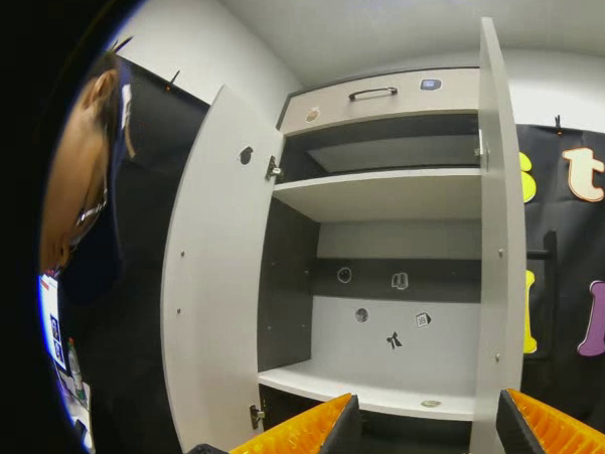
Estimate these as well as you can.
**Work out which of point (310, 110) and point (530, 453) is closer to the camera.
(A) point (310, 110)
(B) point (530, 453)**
(B)

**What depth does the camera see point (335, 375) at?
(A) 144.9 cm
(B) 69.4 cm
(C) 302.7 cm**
(B)

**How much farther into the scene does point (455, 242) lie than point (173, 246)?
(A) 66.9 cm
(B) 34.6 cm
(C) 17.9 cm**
(C)

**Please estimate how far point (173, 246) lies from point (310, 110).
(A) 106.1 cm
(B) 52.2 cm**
(B)

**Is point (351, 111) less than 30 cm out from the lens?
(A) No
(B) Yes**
(A)

